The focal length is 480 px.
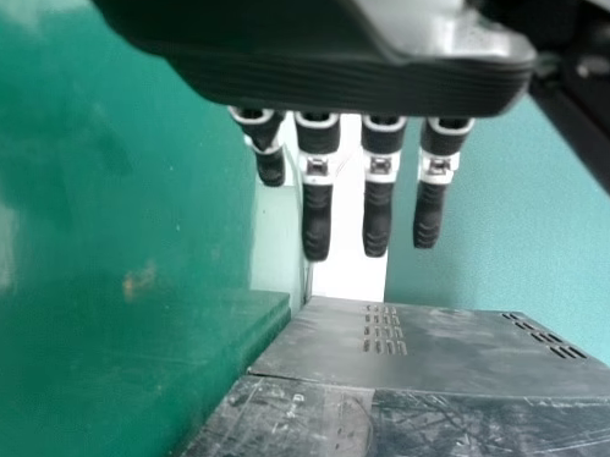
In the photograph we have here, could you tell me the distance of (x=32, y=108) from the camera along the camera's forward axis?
111 millimetres

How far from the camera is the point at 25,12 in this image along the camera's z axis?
0.102 meters

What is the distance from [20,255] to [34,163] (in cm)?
2.5

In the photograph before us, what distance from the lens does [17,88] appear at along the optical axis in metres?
0.104

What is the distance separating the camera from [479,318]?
47.0 cm

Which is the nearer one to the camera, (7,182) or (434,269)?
(7,182)

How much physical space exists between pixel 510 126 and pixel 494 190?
95mm

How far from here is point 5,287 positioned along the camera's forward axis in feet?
0.346

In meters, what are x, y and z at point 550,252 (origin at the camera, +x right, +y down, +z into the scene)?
(0.354, 0.036, 0.630)

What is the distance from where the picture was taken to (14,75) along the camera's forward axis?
0.336 ft

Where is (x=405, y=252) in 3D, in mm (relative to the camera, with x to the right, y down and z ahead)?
(142, 34, 670)

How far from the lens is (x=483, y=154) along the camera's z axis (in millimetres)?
629

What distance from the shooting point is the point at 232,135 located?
0.955 feet

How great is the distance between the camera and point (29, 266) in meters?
0.115

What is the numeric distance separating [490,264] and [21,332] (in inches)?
24.71

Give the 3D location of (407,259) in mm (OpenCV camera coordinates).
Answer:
(145, 45, 666)

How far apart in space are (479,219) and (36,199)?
61.3cm

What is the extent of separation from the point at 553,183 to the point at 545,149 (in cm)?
5.1

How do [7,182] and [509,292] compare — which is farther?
[509,292]
